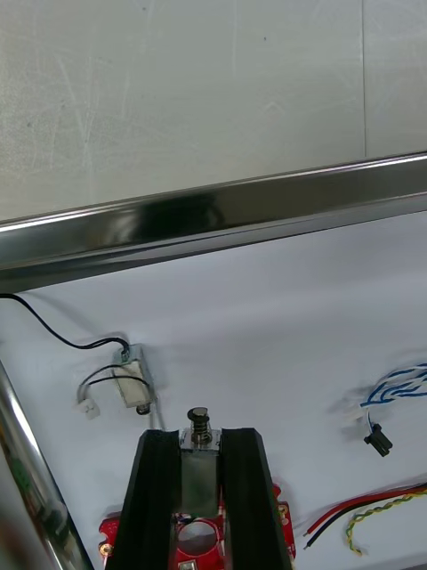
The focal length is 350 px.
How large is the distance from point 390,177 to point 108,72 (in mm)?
88

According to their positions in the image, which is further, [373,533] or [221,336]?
[373,533]

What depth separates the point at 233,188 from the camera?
9.1cm

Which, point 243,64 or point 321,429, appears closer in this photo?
point 243,64

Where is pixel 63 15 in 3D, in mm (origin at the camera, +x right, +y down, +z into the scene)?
(-41, -76, 100)

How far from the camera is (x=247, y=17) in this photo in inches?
4.14

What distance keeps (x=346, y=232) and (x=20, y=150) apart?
0.115m

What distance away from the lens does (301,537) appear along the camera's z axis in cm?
18.3

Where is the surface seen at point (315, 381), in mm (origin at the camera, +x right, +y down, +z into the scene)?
(48, 45, 150)

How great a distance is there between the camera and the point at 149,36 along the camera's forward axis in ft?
0.342

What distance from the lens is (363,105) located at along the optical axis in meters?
0.118

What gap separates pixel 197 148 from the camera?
11.6 centimetres

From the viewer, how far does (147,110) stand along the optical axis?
0.111m

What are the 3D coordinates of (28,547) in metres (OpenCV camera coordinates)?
(-0.075, 0.115, 0.147)

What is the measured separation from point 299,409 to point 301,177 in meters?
0.106

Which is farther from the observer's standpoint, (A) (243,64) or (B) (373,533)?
(B) (373,533)

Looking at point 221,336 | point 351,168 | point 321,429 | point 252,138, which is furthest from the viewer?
point 321,429

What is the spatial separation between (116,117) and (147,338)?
0.079 meters

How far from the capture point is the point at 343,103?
11.7cm

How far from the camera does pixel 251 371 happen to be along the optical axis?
5.70 inches

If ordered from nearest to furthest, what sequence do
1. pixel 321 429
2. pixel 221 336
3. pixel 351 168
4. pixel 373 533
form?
pixel 351 168 < pixel 221 336 < pixel 321 429 < pixel 373 533

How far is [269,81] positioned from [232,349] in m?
0.097

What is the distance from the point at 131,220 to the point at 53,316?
0.059 m
